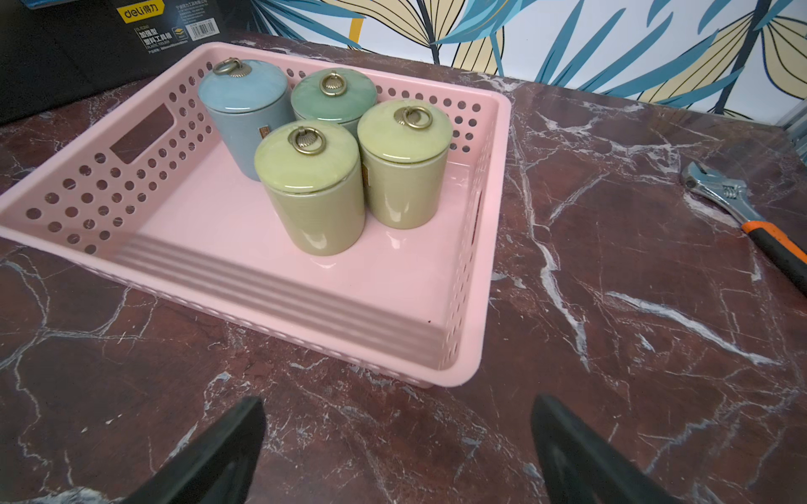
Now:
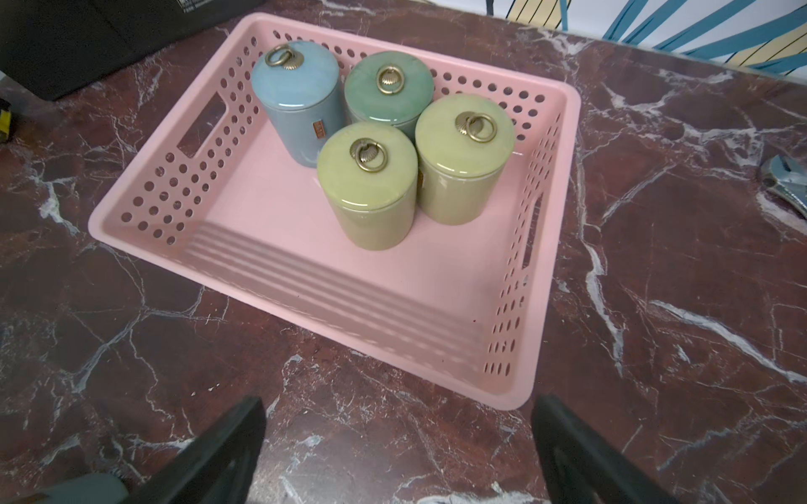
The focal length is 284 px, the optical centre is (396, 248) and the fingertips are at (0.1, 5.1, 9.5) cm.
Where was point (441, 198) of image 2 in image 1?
[388, 193]
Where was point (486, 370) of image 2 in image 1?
[441, 359]
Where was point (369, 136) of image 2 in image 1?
[309, 126]
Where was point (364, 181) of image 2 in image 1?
[301, 164]
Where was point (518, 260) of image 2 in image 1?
[466, 244]
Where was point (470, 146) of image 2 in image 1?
[409, 134]
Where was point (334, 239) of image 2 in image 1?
[280, 247]
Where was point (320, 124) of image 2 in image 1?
[266, 130]
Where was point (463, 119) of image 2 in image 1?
[401, 112]
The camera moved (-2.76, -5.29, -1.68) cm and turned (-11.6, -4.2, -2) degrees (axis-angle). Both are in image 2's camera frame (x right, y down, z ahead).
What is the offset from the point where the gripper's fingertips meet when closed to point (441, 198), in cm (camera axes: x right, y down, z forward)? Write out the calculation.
Match in image 1: (388, 193)
Lens distortion: small
Without the rotation = (388, 193) rotated by (11.6, 4.2, 2) degrees = (412, 130)
Disparity in y = 130 - 198 = -68 px
Pixels from centre = 130 - 248 = -118 px
Depth = (focal length * move down - pixels from centre * move ahead) / disparity = (284 * (-5.29) - (-118) * (-1.68)) / (-68) = (-1502.36 - 198.24) / (-68) = -1700.6 / (-68) = 25.0 cm
Right of the camera ~ 4.0 cm
Down from the camera ~ -4.1 cm
Offset = (right, down, depth) - fingertips = (4.0, -4.1, 25.0) - (0.1, 5.1, 9.5) = (3.9, -9.2, 15.5) cm
Is that point where the fingertips would close? no
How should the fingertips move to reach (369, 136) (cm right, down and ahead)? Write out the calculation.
Match in image 1: (309, 126)
Lens distortion: small
Without the rotation = (309, 126) rotated by (11.6, 4.2, 2) degrees = (328, 51)
Disparity in y = 51 - 136 = -85 px
Pixels from centre = 51 - 248 = -197 px
Depth = (focal length * move down - pixels from centre * move ahead) / disparity = (284 * (-5.29) - (-197) * (-1.68)) / (-85) = (-1502.36 - 330.96) / (-85) = -1833.32 / (-85) = 21.6 cm
Right of the camera ~ -2.0 cm
Down from the camera ~ -7.9 cm
Offset = (right, down, depth) - fingertips = (-2.0, -7.9, 21.6) - (0.1, 5.1, 9.5) = (-2.1, -13.0, 12.1) cm
Is that point where the fingertips would close? no
